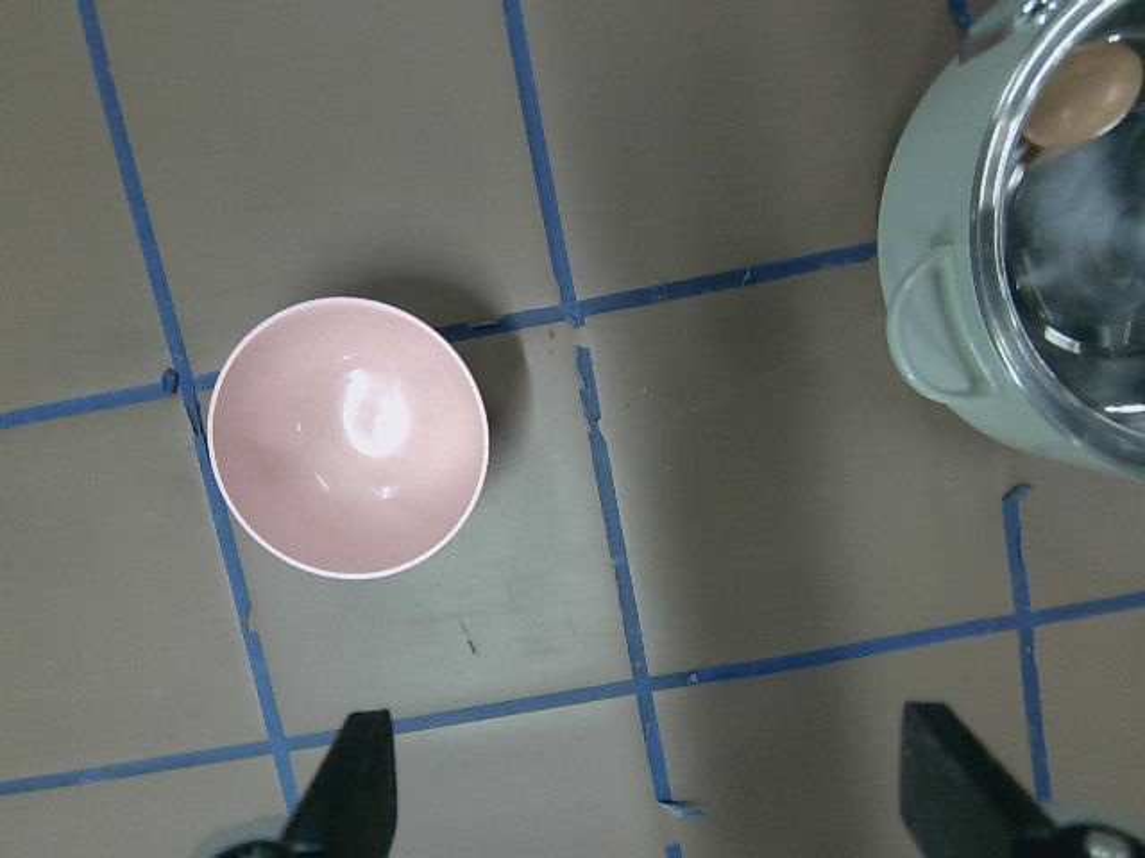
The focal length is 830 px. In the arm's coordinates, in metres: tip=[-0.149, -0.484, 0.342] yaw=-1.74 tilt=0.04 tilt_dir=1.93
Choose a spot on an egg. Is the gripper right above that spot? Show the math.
Egg: at (1092, 90)
Where the gripper would land: (617, 455)
Error right in the picture ≈ 0.231 m
Error up in the picture ≈ 0.189 m
Picture right, in the arm's axes = (cos(yaw), sin(yaw)) = (cos(-1.74), sin(-1.74)) = (-0.168, -0.986)
Picture up, in the arm's axes = (-sin(yaw), cos(yaw)) = (0.986, -0.168)
Move = error right × picture right + error up × picture up = 0.231 × (-0.168, -0.986) + 0.189 × (0.986, -0.168) = (0.148, -0.260) m
New position = tip + move = (-0.149, -0.484) + (0.148, -0.260) = (-0.001, -0.744) m
Length of the move = √(0.148² + (-0.260)²) = 0.299 m
Lined up (within 0.02 m)? 0.299 ≥ 0.02, so no
